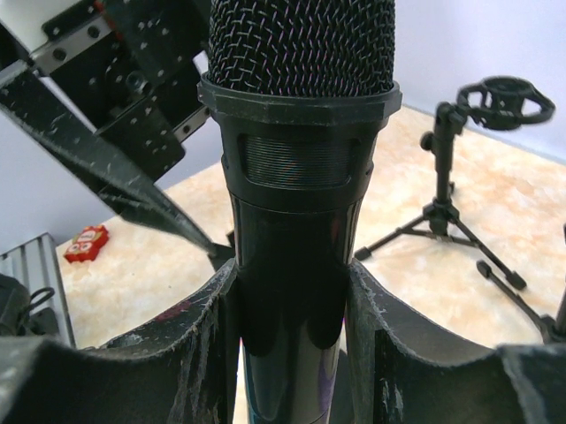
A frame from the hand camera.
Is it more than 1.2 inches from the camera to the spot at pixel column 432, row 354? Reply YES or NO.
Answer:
YES
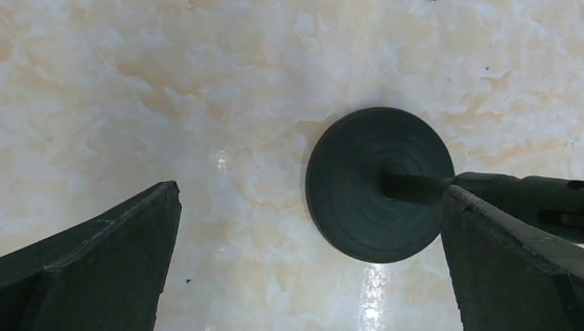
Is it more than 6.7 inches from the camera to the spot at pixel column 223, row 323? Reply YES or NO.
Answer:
YES
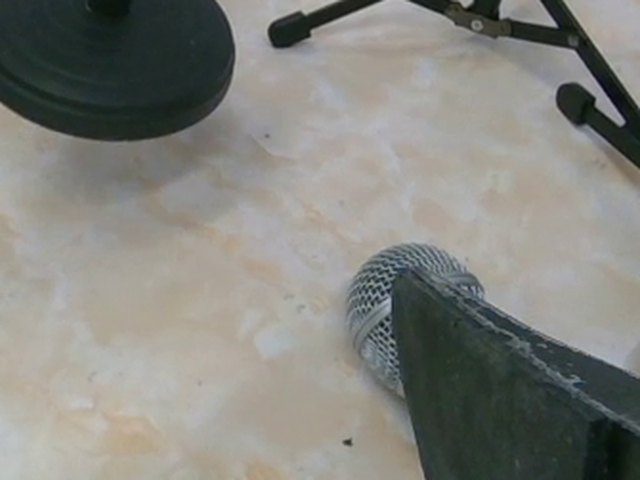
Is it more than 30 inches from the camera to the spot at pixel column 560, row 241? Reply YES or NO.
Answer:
NO
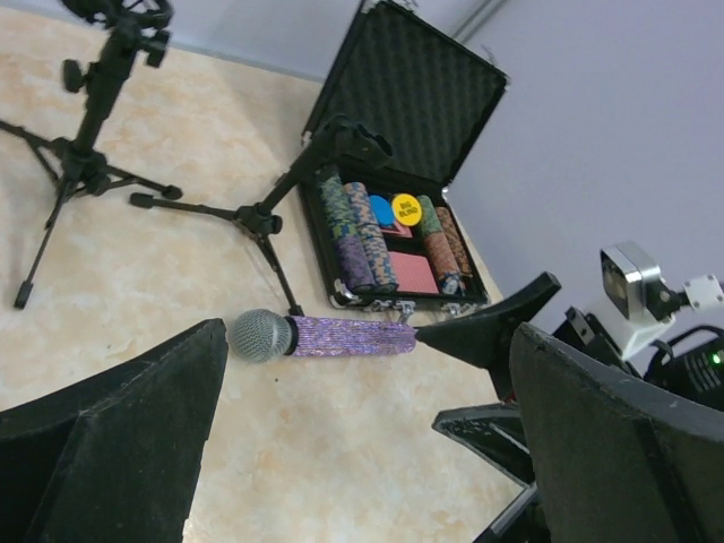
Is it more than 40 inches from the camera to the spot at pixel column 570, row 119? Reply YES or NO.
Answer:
NO
